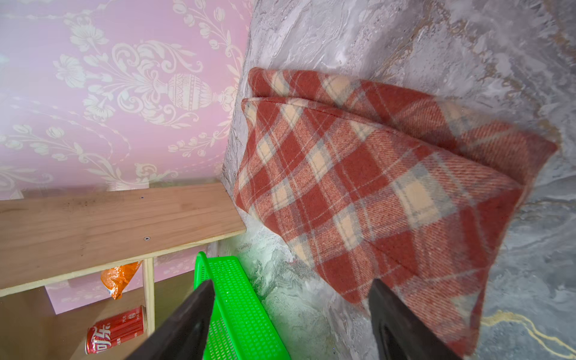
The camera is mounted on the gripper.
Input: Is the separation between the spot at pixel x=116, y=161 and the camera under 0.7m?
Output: Yes.
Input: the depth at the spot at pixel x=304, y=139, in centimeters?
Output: Around 29.8cm.
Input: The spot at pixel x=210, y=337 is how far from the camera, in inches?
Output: Around 22.3in.
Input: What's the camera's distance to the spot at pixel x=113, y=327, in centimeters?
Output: Around 50.0cm.
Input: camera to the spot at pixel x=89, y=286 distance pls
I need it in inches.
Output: Around 23.6in.
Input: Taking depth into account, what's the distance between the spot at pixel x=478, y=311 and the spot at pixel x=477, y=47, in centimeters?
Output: Around 19.6cm.
